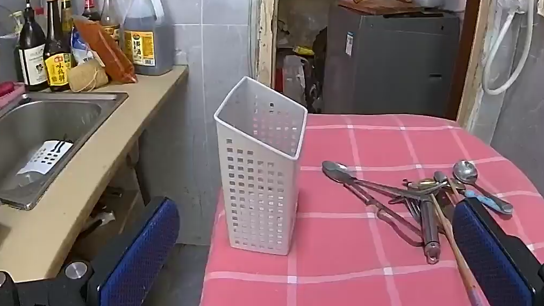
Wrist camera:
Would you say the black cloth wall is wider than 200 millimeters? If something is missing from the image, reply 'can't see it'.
can't see it

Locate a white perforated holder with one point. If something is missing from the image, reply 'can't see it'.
263,171

